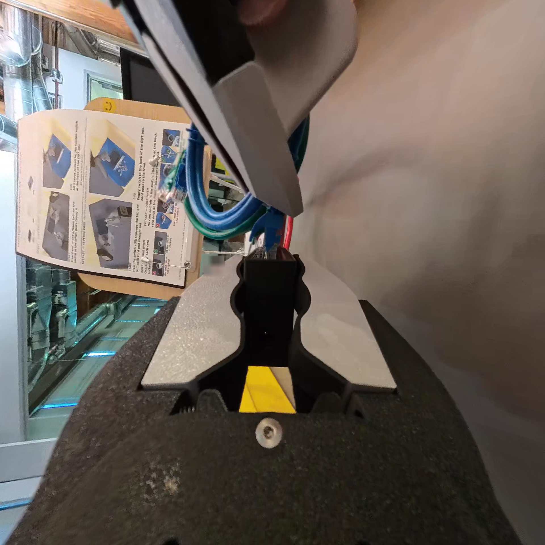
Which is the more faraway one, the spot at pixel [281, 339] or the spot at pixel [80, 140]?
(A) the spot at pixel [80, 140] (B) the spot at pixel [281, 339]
A
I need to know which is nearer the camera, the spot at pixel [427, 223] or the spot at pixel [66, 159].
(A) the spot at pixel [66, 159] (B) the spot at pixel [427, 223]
B
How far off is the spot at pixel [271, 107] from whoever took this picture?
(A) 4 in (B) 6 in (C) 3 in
C
